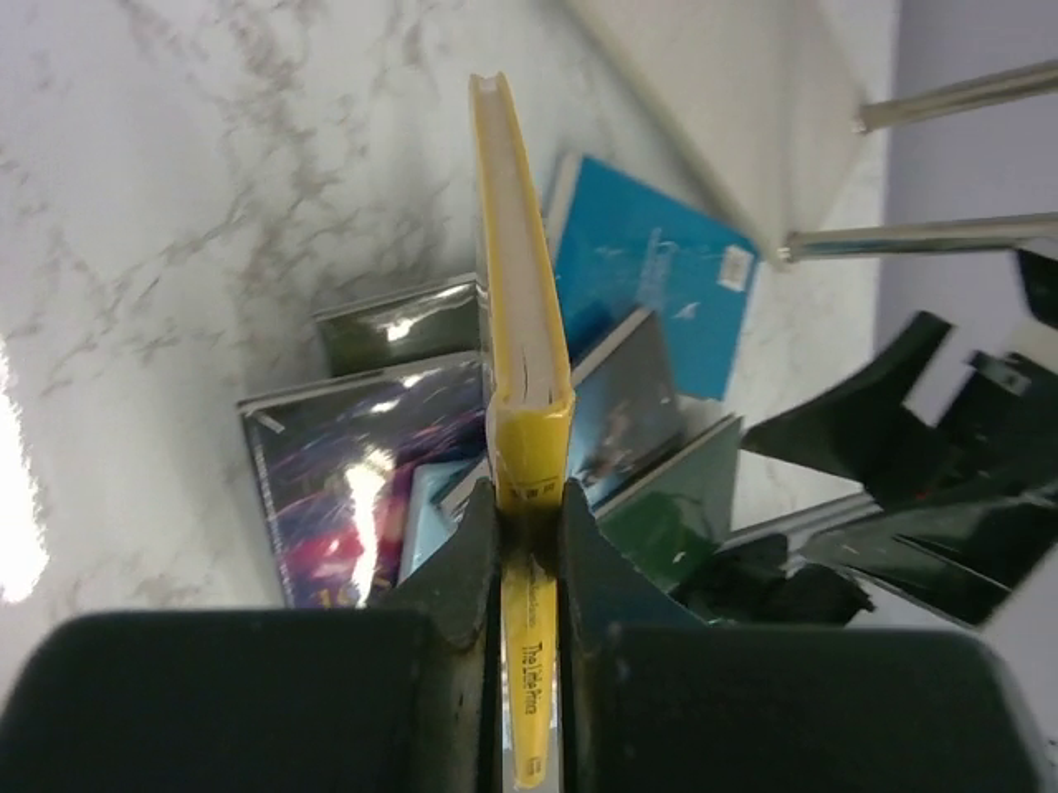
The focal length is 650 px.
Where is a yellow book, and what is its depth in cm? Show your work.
Pixel: (531, 403)
Endpoints: (487, 432), (568, 428)
Span in the image = √((568 - 487)² + (432 - 428)²) = 81 px
Actual span ≈ 1.3 cm
Depth = focal length × actual span / span in the image = 650 × 1.3 / 81 = 10.4 cm
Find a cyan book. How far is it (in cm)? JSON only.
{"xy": [630, 246], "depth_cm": 51.1}
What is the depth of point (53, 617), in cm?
38.2
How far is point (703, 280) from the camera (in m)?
0.559
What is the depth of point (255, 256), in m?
0.411
